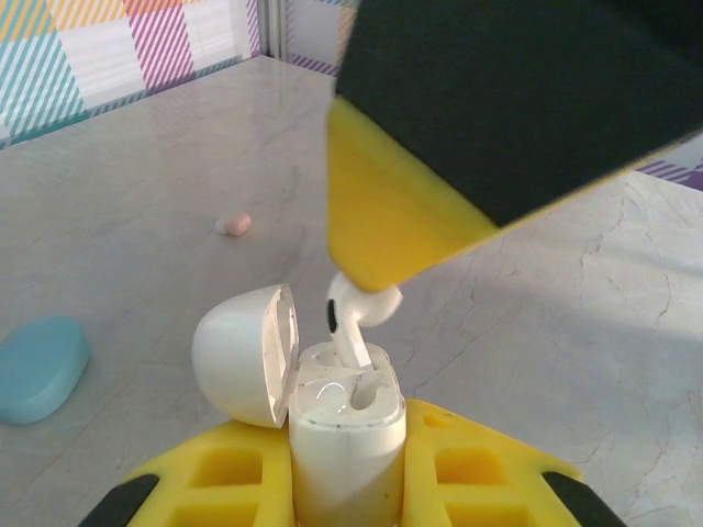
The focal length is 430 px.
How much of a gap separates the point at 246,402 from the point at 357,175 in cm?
4.2

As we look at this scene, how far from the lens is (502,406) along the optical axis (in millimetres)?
257

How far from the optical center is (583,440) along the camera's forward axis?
24.4 centimetres

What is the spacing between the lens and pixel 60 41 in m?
0.463

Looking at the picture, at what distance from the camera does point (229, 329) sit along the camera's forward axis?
70 millimetres

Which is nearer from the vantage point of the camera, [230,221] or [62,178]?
[230,221]

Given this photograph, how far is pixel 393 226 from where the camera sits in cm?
7.6

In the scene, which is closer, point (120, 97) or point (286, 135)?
point (286, 135)

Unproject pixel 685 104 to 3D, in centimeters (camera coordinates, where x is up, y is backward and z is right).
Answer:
(1.9, -5.1, 4.1)

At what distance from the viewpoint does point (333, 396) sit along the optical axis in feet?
0.242

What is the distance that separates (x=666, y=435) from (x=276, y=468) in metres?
0.282

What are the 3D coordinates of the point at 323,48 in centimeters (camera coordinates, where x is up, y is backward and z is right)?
(35.5, -70.5, -3.6)

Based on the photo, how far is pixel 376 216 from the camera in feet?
0.256

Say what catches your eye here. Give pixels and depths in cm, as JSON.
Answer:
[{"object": "lid", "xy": [247, 351], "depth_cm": 6.7}, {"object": "blue case", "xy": [38, 368], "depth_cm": 22.6}, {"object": "white earbud", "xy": [357, 318], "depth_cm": 9.5}, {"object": "white charging case", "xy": [346, 423], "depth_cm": 6.5}]

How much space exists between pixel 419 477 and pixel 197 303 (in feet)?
0.860

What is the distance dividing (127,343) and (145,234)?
0.357 ft

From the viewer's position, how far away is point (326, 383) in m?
0.079

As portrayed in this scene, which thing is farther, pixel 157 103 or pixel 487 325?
pixel 157 103
